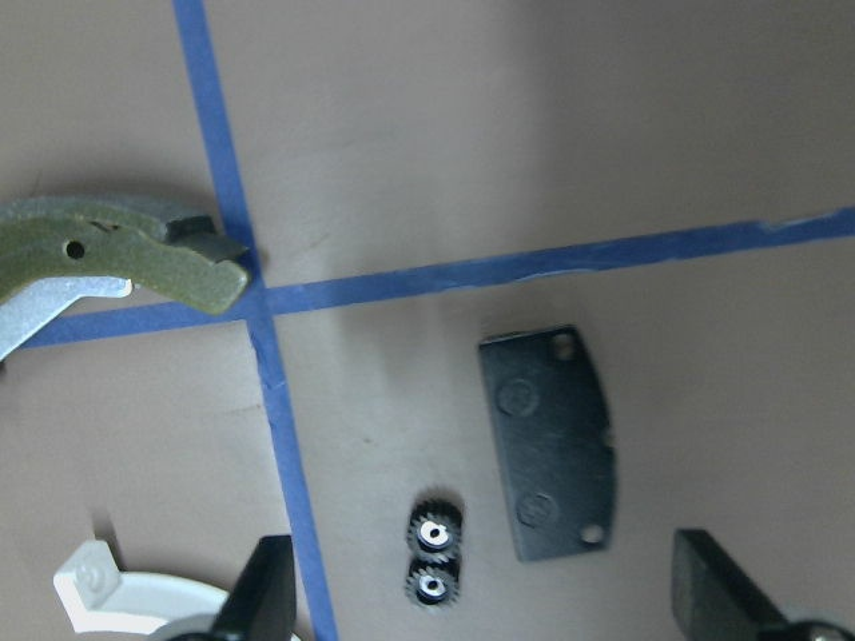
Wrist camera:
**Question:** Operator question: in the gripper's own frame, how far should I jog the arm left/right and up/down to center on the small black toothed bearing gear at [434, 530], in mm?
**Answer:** Left: 12 millimetres, then down: 31 millimetres

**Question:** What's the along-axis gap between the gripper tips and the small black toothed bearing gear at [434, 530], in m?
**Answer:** 0.075 metres

